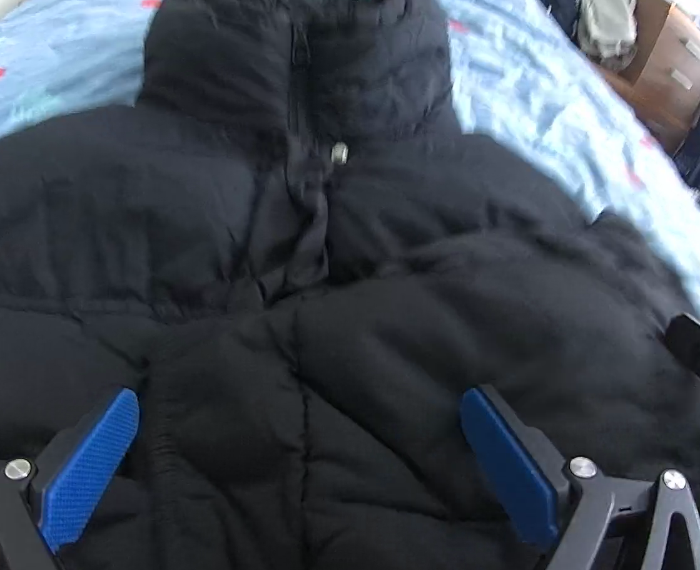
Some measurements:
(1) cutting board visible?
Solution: No
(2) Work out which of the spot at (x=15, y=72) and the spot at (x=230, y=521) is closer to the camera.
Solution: It's the spot at (x=230, y=521).
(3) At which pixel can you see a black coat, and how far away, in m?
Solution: (x=244, y=290), 0.173 m
